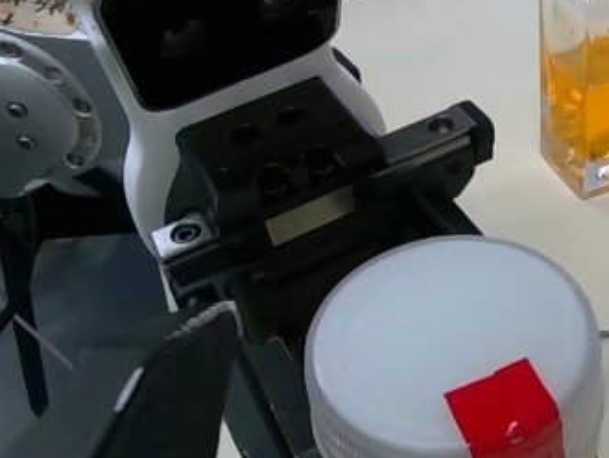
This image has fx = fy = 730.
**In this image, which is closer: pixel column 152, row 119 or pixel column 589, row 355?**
Going with pixel column 589, row 355.

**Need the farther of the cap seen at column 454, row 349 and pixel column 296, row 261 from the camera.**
Looks like pixel column 296, row 261.

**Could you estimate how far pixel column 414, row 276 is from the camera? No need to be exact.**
I'd say 94 mm.

